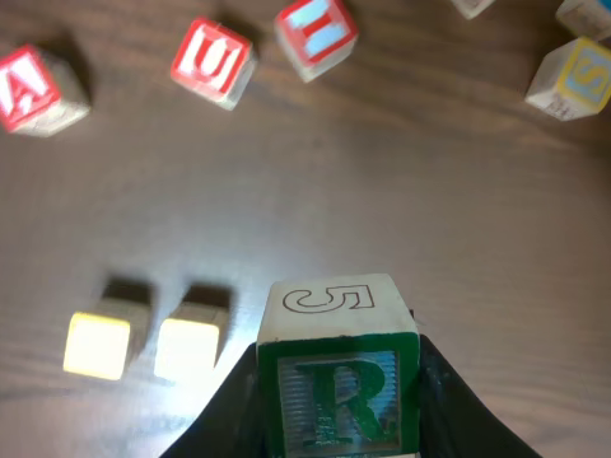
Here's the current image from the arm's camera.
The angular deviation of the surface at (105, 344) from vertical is 89 degrees.
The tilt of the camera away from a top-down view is 7 degrees.
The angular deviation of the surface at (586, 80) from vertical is 89 degrees.
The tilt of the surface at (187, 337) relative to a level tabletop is 3 degrees.
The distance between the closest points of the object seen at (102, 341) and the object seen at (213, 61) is 5 inches.
